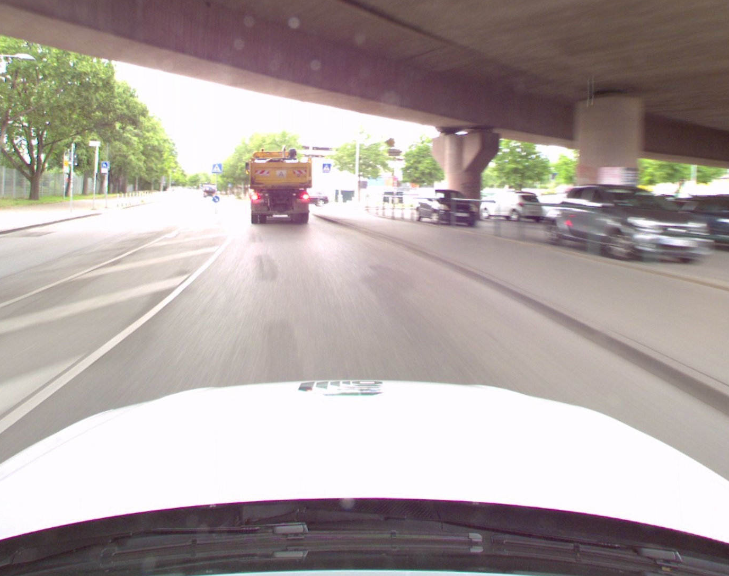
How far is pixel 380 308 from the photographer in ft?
21.8

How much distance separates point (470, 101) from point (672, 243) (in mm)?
16923

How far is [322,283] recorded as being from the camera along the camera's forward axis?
818 cm

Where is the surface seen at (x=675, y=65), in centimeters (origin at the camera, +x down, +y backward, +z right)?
(-615, -1409, 873)

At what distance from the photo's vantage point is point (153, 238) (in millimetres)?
15358

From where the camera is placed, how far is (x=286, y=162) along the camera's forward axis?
81.4 feet

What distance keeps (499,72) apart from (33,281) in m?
21.3

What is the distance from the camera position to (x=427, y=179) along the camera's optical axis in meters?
64.3

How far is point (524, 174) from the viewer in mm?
46708

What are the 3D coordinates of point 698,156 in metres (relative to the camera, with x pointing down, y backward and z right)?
(-8.74, -34.63, 22.17)

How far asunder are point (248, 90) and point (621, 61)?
14076mm

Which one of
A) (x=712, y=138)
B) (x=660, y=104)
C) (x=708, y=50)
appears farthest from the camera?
(x=712, y=138)

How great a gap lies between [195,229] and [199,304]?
12.5 metres

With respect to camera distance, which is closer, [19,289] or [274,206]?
[19,289]

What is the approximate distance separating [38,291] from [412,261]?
6.56m

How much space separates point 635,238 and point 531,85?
1775 centimetres

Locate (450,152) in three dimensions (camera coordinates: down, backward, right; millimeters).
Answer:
(-7255, -27305, 4581)

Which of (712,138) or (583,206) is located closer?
(583,206)

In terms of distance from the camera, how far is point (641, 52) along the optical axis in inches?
513

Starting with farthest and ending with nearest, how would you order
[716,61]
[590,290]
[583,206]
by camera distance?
1. [716,61]
2. [583,206]
3. [590,290]

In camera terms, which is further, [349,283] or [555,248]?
[555,248]

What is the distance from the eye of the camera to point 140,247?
13.0 m

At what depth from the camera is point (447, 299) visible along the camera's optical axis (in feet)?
23.3
